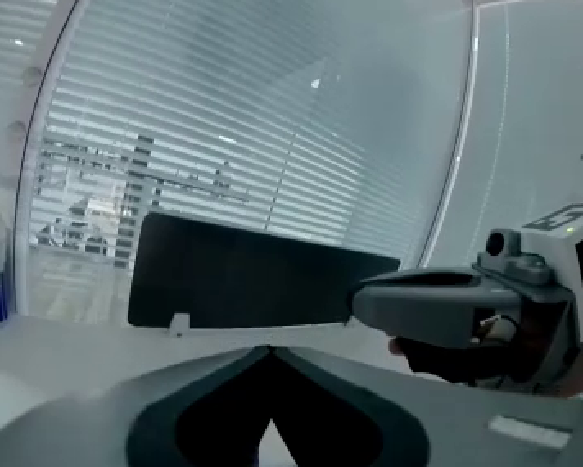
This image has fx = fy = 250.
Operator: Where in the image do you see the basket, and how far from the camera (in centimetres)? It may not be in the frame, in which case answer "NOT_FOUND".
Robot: NOT_FOUND
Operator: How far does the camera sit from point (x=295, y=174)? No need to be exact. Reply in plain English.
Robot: Looks like 56 cm.
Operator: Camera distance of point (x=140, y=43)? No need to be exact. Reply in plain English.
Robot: Close to 32 cm.
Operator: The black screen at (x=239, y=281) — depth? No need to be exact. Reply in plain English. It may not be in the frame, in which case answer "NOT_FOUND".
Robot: It's 53 cm away.
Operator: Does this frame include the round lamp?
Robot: No.
